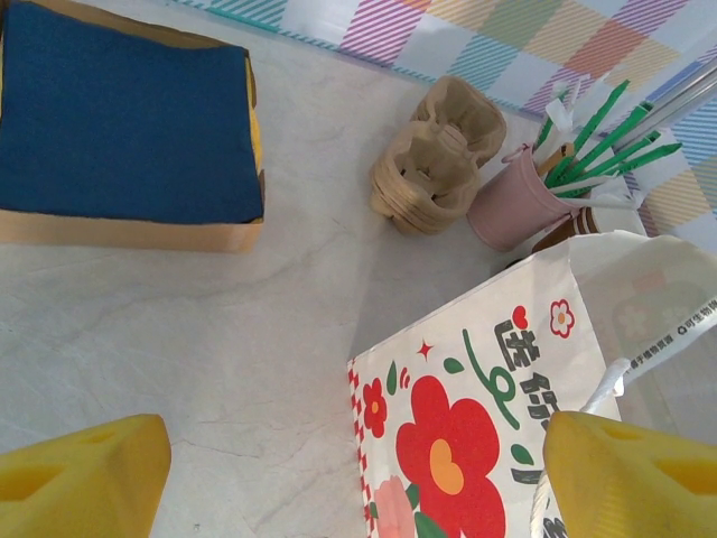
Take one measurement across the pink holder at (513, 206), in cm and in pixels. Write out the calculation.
Physical size: about 8.3 cm
Opposite edges: (494, 178), (535, 233)
Size in pixels = sqrt((535 - 494)^2 + (233 - 178)^2) = 69 px
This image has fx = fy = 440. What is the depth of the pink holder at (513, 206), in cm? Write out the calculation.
Distance = focal length * physical size / size in pixels = 440 * 8.3 / 69 = 52.9 cm
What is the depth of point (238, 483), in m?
0.337
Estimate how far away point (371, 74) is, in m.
0.610
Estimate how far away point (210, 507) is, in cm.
32.3
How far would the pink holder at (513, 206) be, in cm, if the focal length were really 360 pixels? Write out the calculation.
Distance = focal length * physical size / size in pixels = 360 * 8.3 / 69 = 43.3 cm
